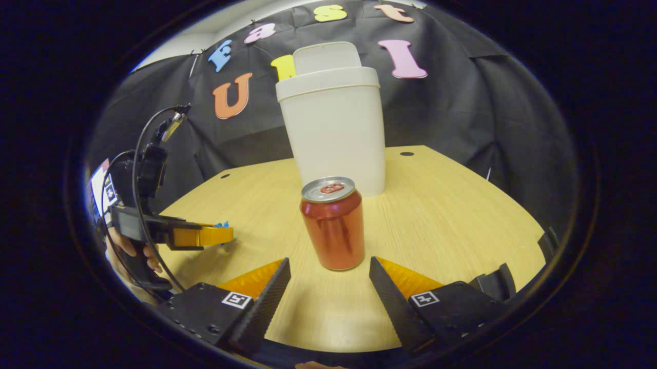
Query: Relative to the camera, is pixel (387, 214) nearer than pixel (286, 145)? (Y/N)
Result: Y
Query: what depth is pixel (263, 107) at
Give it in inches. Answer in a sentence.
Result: The z-distance from the camera to pixel (263, 107) is 26.7 in.
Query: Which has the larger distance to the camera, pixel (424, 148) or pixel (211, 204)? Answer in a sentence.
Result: Comparing pixel (211, 204) and pixel (424, 148), the more distant object is pixel (424, 148).
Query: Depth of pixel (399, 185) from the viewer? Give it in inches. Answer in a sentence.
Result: Judging by eye, pixel (399, 185) is 13.8 in from the camera.
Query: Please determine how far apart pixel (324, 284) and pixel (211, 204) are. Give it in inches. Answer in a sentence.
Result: distance from pixel (324, 284) to pixel (211, 204) is roughly 18.3 in
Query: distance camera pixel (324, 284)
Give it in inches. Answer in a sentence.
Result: The depth of pixel (324, 284) is 6.5 in.
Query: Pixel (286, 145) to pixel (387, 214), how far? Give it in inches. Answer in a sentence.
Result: Pixel (387, 214) lies at a distance from pixel (286, 145) of about 25.5 in.
